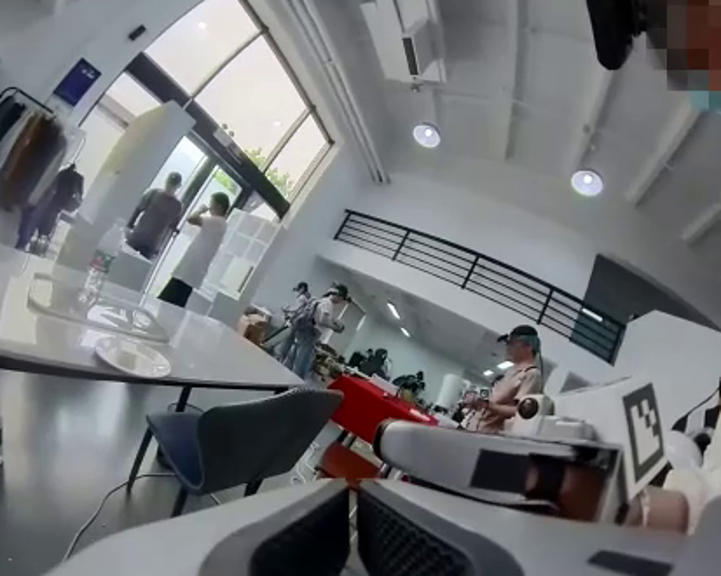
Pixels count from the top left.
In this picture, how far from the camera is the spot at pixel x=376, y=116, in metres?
5.495 m

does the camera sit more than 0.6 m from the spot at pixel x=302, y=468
Yes

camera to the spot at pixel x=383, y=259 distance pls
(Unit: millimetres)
5286 mm

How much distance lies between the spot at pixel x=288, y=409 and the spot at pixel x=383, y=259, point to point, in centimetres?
484.5 cm

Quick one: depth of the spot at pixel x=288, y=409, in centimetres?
55.9 cm

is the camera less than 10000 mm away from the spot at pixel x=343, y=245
Yes

